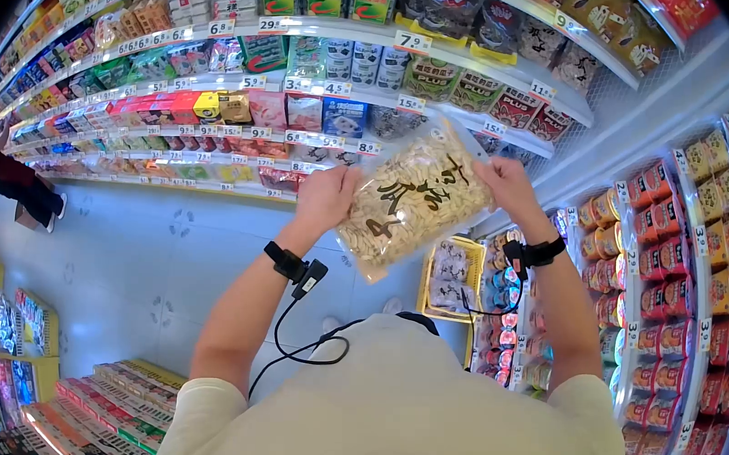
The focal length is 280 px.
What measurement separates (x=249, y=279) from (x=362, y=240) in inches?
7.39

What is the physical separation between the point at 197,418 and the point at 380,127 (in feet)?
3.41

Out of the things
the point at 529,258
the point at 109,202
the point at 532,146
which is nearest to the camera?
the point at 529,258

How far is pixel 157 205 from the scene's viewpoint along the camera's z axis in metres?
1.64

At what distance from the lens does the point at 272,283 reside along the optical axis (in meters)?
0.40

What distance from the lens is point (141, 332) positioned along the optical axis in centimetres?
137.6

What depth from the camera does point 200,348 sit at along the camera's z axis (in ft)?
0.99

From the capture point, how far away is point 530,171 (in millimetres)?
1077

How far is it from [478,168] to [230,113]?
0.97 m

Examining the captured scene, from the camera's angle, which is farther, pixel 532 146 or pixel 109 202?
pixel 109 202

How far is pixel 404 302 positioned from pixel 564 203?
1.09 metres

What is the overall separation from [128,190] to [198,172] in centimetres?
84.0

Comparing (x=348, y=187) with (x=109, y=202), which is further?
(x=109, y=202)

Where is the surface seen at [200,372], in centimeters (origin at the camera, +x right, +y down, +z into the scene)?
(-22.4, 19.0, 29.1)

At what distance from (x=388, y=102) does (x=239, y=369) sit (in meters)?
0.90

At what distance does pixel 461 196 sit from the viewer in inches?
16.86

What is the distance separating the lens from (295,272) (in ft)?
1.39

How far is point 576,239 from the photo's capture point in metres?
0.97

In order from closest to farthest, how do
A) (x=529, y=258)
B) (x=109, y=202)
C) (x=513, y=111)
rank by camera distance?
(x=529, y=258)
(x=513, y=111)
(x=109, y=202)

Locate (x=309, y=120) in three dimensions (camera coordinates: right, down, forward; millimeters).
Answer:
(-210, -413, 1010)

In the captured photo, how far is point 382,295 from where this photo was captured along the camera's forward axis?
1.58m

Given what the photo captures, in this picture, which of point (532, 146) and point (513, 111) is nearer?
point (513, 111)

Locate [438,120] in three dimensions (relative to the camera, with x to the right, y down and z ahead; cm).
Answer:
(12.8, -19.1, 45.5)
